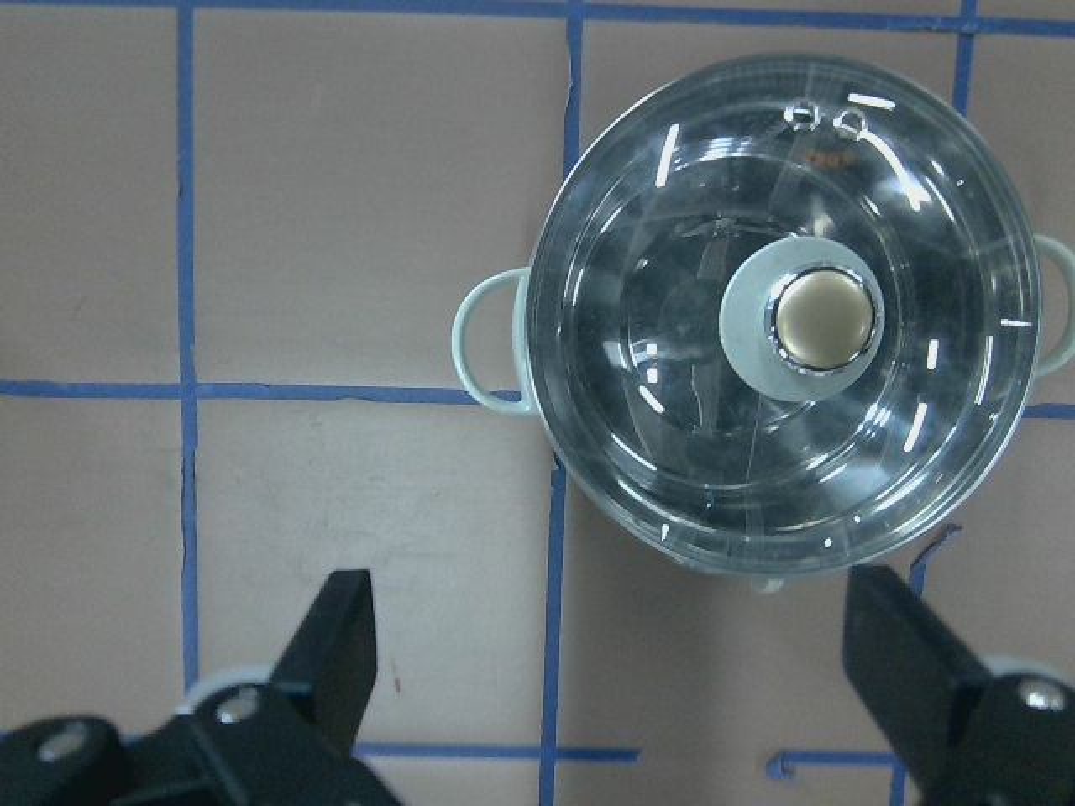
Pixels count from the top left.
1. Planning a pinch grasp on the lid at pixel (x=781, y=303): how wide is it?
Approximately 23.5 cm.
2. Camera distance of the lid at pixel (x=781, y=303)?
About 30.4 cm from the camera.
